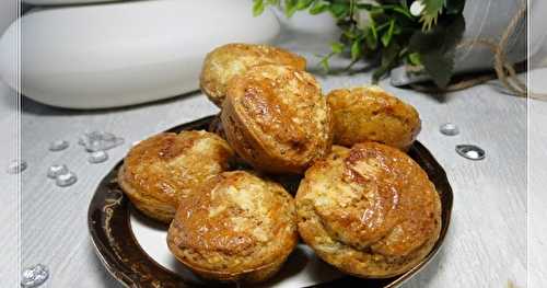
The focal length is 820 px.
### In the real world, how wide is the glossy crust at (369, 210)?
The real-world width of the glossy crust at (369, 210) is close to 6.9 cm.

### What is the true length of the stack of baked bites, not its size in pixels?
In real life, the stack of baked bites is about 15.3 cm long.

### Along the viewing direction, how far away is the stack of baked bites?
The camera is separated from the stack of baked bites by 39.7 cm.

